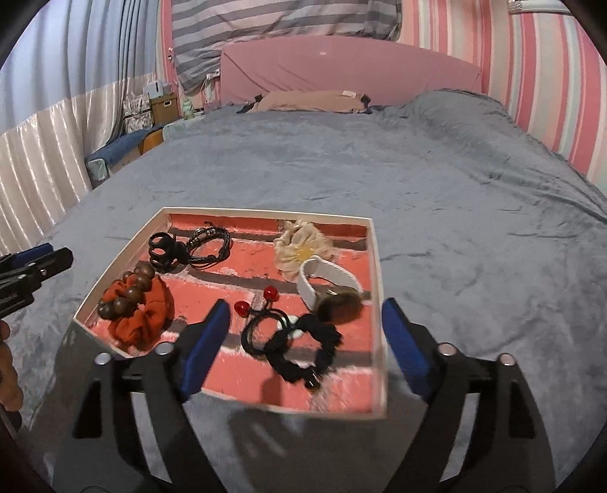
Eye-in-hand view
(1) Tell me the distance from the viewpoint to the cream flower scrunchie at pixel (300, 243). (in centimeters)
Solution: about 27.2 cm
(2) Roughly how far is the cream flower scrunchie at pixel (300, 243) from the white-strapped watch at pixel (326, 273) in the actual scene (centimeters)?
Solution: about 4.7 cm
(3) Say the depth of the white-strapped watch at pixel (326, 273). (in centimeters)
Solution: about 25.8 cm
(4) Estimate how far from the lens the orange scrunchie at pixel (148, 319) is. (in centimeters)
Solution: about 19.1 cm
